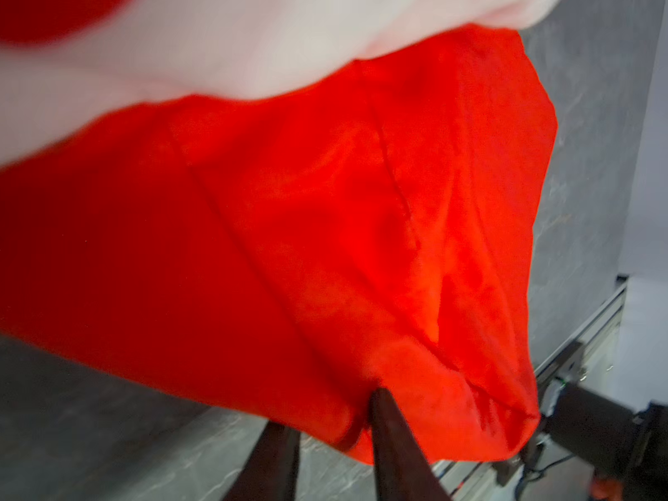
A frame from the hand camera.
Q1. Point (x=135, y=377) vs point (x=227, y=482): is the first one nearer the camera?
a) Yes b) No
A1. a

Q2. Order point (x=508, y=209) and point (x=540, y=175) by distance to the camera: which is closest?
a) point (x=508, y=209) b) point (x=540, y=175)
A2. a

Q3. what depth is point (x=345, y=148) at
a) 8.9 cm b) 12.7 cm
A3. a

Q4. Camera-wise, point (x=454, y=214) or point (x=48, y=348), which is closer?
a) point (x=48, y=348) b) point (x=454, y=214)
A4. a

